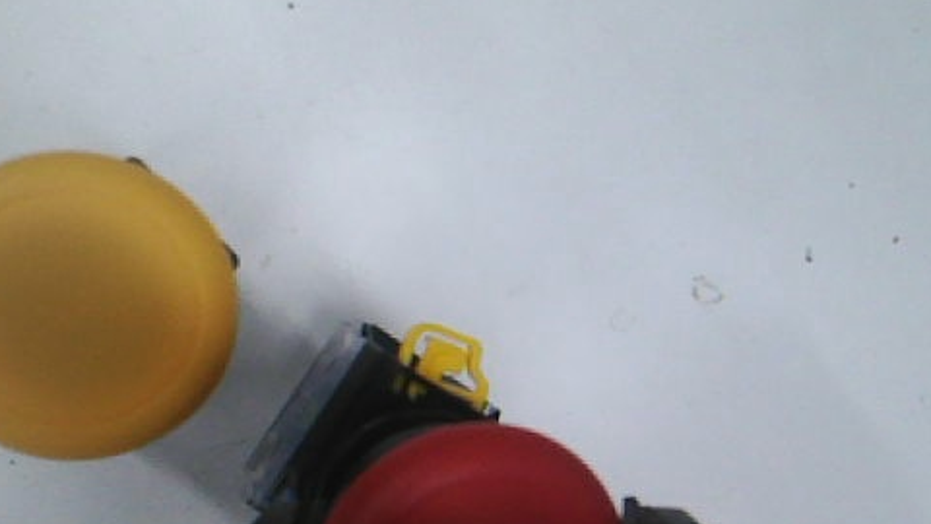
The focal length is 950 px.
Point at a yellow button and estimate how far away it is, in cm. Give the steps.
Position in the image: (70, 286)
Edges: (70, 152), (70, 457)
Apparent size = 457 − 152 = 305 px
True size ≈ 3.8 cm
Depth = focal length × true size ÷ apparent size = 950 × 3.8 ÷ 305 = 11.8 cm
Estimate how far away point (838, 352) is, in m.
0.247
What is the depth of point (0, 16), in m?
0.180
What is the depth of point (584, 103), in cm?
22.0
